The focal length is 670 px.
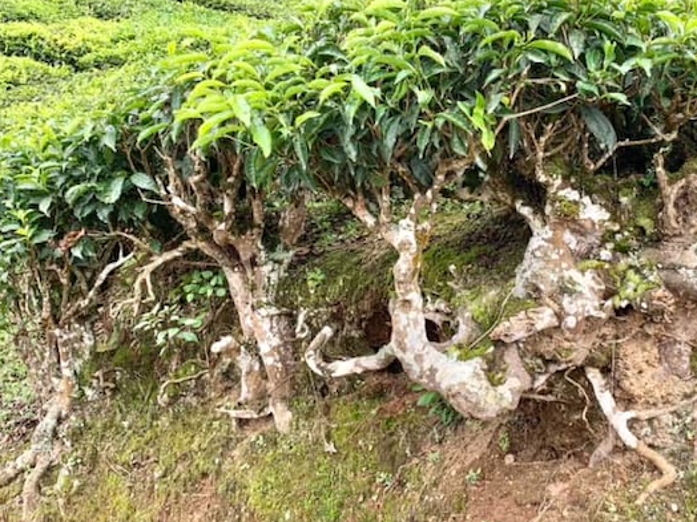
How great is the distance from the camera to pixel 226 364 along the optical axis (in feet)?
12.0

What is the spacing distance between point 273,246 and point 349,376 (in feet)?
2.78

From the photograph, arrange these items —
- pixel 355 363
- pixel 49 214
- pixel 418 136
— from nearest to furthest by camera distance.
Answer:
pixel 418 136 < pixel 355 363 < pixel 49 214

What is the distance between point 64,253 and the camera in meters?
3.76

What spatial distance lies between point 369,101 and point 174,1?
36.5ft

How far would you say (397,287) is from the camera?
269cm

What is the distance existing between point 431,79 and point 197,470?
2316 millimetres

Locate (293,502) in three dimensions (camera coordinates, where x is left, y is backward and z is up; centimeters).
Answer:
(24, -310, -111)

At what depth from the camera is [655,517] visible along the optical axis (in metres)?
2.30

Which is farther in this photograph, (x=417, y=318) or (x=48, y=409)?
(x=48, y=409)

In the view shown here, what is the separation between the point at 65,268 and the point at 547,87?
2742 mm

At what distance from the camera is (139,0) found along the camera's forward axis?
1192cm

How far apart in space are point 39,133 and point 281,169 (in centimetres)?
164

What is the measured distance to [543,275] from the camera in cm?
256

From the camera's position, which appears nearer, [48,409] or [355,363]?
[355,363]

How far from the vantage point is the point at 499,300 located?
8.91 feet

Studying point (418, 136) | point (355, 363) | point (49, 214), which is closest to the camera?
point (418, 136)

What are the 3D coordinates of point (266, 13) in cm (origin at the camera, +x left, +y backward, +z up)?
(131, -1126, 408)

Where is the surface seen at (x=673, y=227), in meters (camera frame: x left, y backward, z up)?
(-1.29, -2.52, 0.13)

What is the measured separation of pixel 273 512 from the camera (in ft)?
10.3

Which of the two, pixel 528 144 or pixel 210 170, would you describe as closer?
pixel 528 144

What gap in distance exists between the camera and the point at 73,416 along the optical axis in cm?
409

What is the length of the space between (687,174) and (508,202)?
0.72 meters
